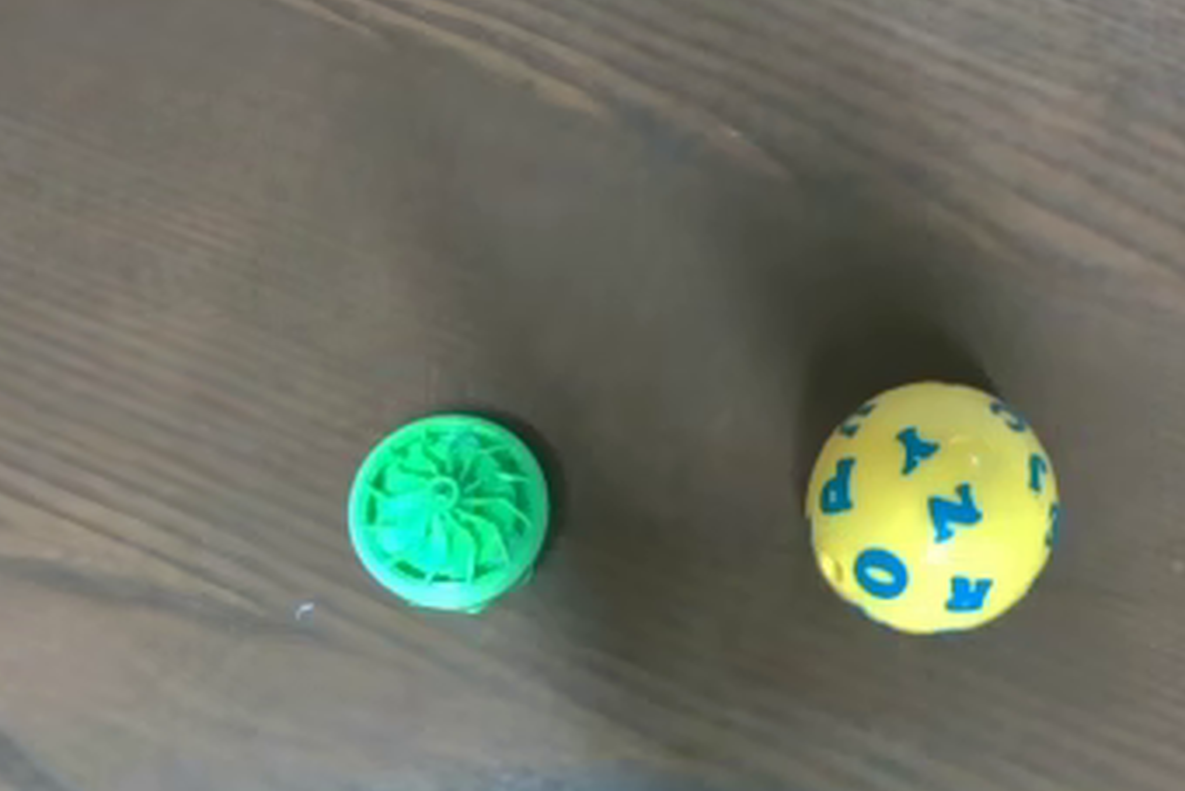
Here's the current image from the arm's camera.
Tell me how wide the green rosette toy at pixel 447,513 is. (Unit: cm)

5.1 cm.

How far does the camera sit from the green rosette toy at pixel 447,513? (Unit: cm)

29.3 cm.

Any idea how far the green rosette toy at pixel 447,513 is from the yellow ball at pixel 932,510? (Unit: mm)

123 mm.

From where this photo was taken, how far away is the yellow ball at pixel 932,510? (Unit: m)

0.269 m.

